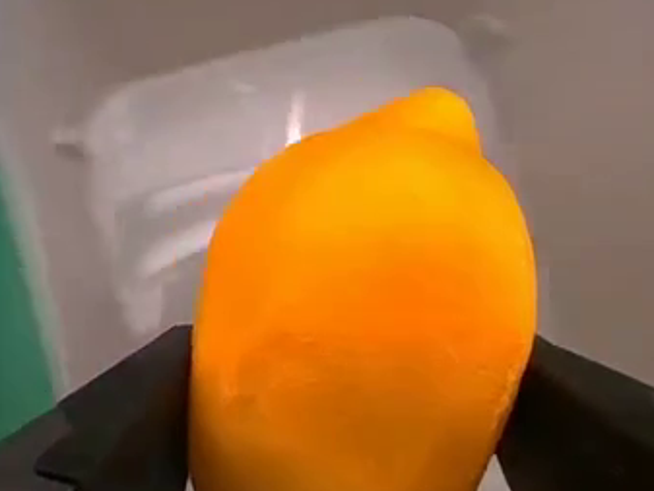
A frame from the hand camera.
<question>From this vantage point, how far off is the orange-yellow lemon at (358, 340), in inches?</question>
<answer>It's about 3.1 inches away.</answer>
<question>Is it the case that the point at (602, 360) lies farther from the camera than the point at (41, 443)? Yes or no?</question>
<answer>Yes.</answer>
<question>Depth estimate for the point at (499, 299), please. In inches, please.</question>
<answer>The camera is 3.2 inches from the point at (499, 299).</answer>
<question>closer to camera: the point at (262, 422) or the point at (35, 204)?</question>
<answer>It looks like the point at (262, 422) is nearer.</answer>
<question>How far apart are the point at (41, 443) and the orange-yellow lemon at (358, 340) in real space, point to point, in inches?</question>
<answer>That's roughly 1.5 inches.</answer>
<question>Does the camera see the point at (328, 276) at a greater distance than the point at (519, 191)? Yes or no?</question>
<answer>No.</answer>
